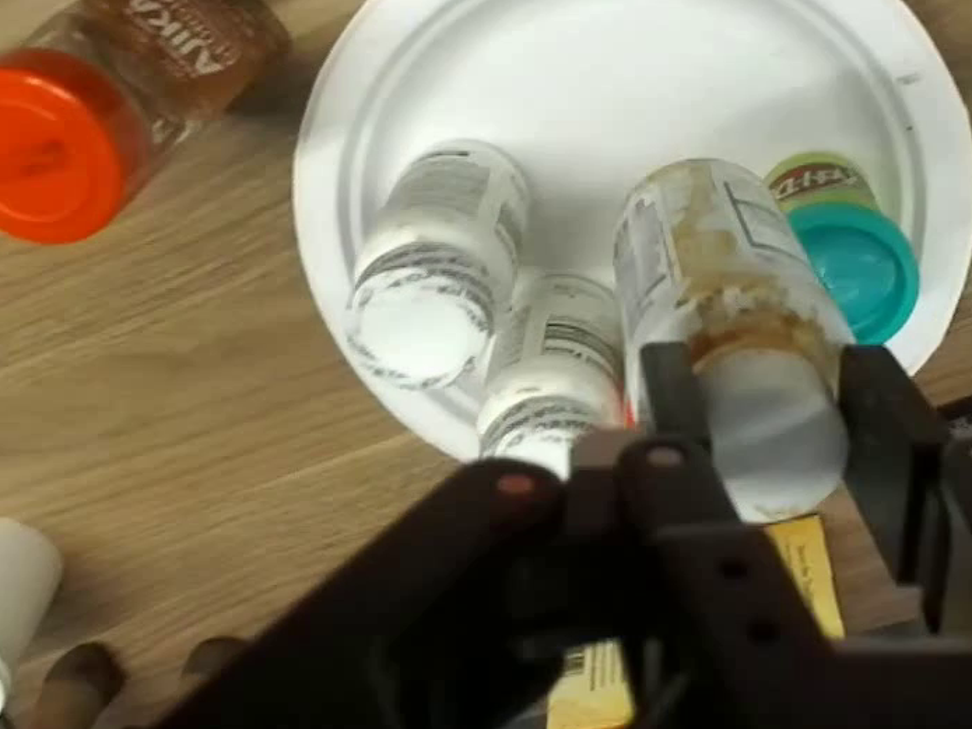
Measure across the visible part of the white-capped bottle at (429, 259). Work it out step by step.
Real size ≈ 4.2 cm
Edges: (369, 235), (508, 292)
Size in pixels = sqrt((508 - 369)^2 + (292 - 235)^2) = 150 px
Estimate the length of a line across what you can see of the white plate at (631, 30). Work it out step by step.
Real size ≈ 20.3 cm
Edges: (305, 116), (969, 135)
Size in pixels = sqrt((969 - 305)^2 + (135 - 116)^2) = 664 px
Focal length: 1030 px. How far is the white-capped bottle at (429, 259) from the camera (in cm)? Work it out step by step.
Distance from the camera = focal length * real size / size in pixels = 1030 * 4.2 / 150 = 28.8 cm
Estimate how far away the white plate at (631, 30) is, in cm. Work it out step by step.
Distance from the camera = focal length * real size / size in pixels = 1030 * 20.3 / 664 = 31.5 cm
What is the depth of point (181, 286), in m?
0.376
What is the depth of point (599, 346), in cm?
32.8
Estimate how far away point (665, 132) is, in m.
0.332
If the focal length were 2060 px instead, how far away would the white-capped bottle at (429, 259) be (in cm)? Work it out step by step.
Distance from the camera = focal length * real size / size in pixels = 2060 * 4.2 / 150 = 57.7 cm
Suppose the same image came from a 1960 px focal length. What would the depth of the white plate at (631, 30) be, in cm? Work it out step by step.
Distance from the camera = focal length * real size / size in pixels = 1960 * 20.3 / 664 = 59.9 cm
